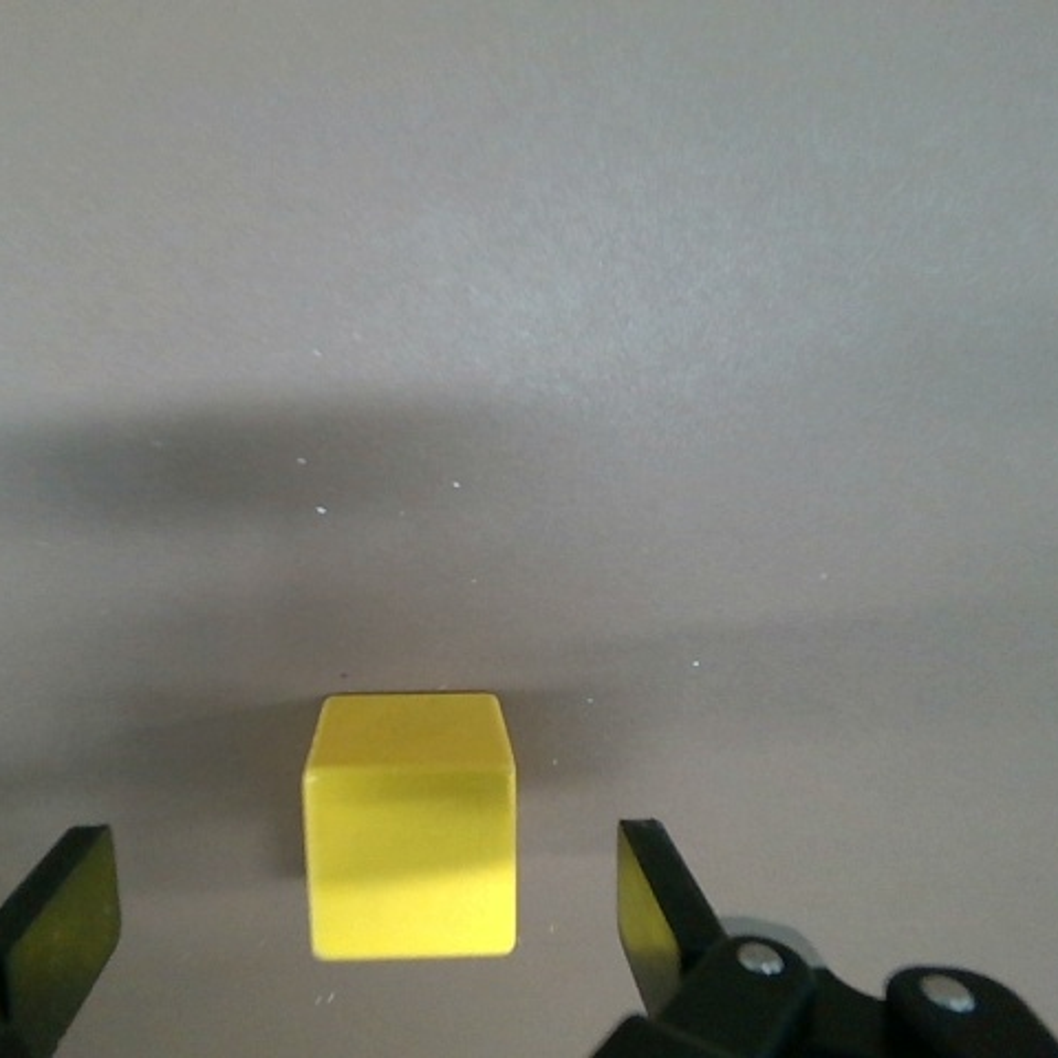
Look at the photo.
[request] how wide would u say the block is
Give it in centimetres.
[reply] 5.0 cm
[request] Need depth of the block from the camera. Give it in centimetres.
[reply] 20.3 cm
